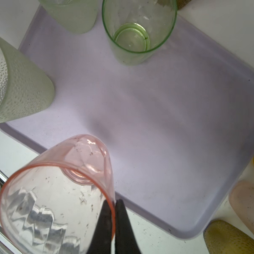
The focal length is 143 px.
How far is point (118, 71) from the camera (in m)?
0.218
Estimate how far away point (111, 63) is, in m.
0.217
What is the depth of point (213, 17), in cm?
21.4
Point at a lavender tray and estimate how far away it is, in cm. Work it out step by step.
Position in the image: (174, 105)
Endpoints: (25, 34), (244, 167)
Span in the image = √((244 - 25)² + (167 - 34)²) = 256 px
True span ≈ 38.9 cm
Distance from the camera = focal length · true span / span in the image = 143 · 38.9 / 256 = 21.7 cm
